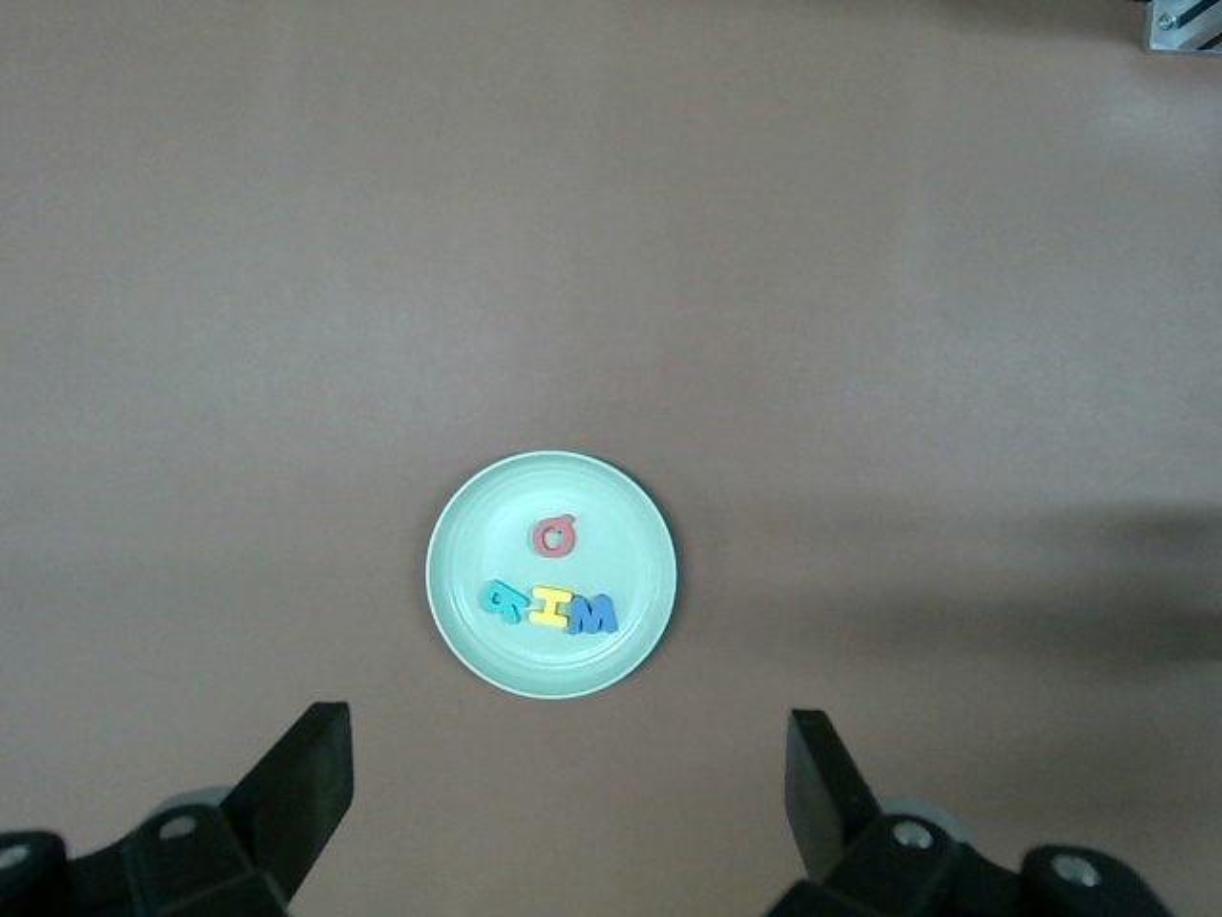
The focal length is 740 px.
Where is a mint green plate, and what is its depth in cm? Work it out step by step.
Location: (621, 558)
Opposite edges: (426, 575), (674, 575)
Apparent size = 674 − 426 = 248 px
Actual size ≈ 19.8 cm
Distance from the camera = focal length × actual size / apparent size = 740 × 19.8 / 248 = 59.1 cm
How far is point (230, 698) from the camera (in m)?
0.62
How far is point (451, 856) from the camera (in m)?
0.62
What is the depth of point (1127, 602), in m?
0.61
